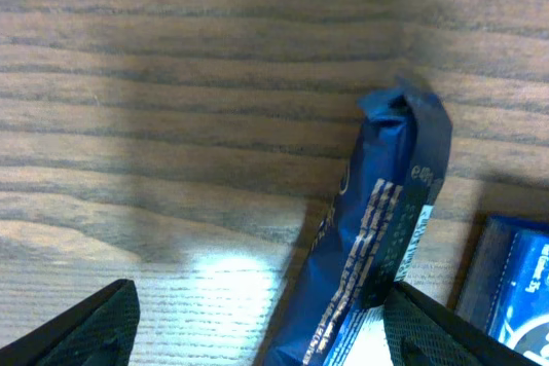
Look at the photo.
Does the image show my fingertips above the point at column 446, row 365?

yes

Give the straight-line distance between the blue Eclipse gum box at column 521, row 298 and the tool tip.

around 3 inches

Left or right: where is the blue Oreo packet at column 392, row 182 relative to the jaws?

right

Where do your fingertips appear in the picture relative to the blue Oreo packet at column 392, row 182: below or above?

below

